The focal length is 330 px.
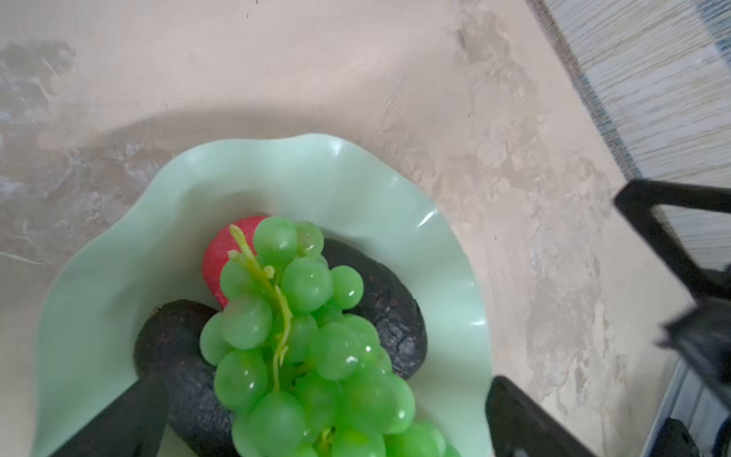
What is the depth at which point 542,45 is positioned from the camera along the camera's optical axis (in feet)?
1.385

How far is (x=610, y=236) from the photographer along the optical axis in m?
0.411

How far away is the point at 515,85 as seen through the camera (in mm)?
381

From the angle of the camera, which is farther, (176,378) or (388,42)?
(388,42)

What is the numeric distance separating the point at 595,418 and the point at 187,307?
0.375 metres

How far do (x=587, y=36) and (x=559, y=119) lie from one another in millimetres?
148

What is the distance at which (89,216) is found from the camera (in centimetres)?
17.4

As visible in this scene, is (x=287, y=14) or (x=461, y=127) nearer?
(x=287, y=14)

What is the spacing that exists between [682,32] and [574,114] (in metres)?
0.131

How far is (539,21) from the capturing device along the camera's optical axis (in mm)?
430

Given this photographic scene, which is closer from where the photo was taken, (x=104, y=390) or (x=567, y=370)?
(x=104, y=390)

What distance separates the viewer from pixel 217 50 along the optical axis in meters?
0.224

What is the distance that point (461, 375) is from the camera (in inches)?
8.43

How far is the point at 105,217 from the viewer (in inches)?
6.98

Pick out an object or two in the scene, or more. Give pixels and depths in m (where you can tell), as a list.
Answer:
- red apple (222, 253)
- dark avocados (386, 319): 0.186 m

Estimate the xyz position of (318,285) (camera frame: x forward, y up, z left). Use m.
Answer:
(0.142, -0.022, 0.021)

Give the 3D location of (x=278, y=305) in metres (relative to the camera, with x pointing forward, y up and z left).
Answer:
(0.136, -0.029, 0.037)

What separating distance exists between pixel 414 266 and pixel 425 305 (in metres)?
0.025
